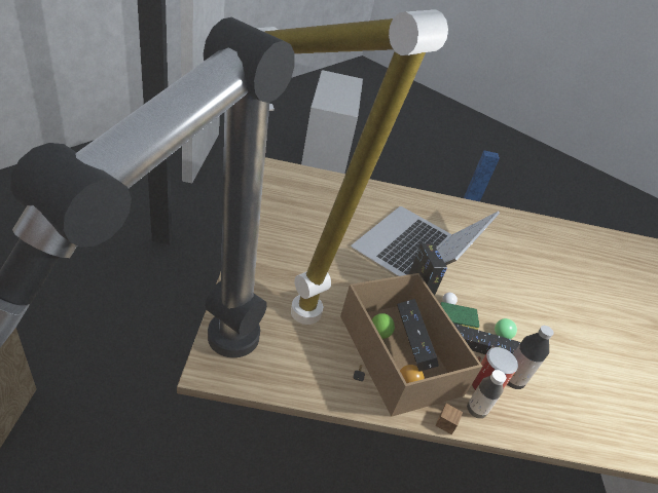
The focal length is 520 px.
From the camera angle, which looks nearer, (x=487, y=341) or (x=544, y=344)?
(x=544, y=344)

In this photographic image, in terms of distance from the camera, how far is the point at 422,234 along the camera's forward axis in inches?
65.58

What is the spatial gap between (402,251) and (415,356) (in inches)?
18.38

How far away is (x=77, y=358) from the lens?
196.9 centimetres

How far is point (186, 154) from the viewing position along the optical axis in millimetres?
2779

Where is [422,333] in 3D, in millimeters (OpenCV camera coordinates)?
(219, 204, 1228)

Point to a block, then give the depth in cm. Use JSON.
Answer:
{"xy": [448, 419], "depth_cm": 114.1}

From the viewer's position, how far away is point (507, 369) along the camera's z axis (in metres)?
1.18

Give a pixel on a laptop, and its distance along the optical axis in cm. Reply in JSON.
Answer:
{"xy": [405, 237], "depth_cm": 164.0}

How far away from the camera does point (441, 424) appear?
45.53 inches

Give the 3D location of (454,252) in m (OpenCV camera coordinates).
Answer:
(0.343, 0.015, 1.422)

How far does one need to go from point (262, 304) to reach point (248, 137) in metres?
0.45

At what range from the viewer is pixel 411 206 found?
5.887 feet

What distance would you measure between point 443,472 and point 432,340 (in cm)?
81.5

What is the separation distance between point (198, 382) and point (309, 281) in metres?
0.34

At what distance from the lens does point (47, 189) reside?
598mm

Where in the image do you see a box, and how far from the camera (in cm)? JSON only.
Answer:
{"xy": [417, 335], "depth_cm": 122.7}

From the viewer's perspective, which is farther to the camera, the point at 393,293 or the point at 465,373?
the point at 393,293

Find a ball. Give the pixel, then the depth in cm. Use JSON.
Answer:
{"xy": [506, 328], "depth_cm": 136.7}

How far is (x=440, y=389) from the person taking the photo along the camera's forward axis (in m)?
1.17

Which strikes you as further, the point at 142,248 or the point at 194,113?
the point at 142,248
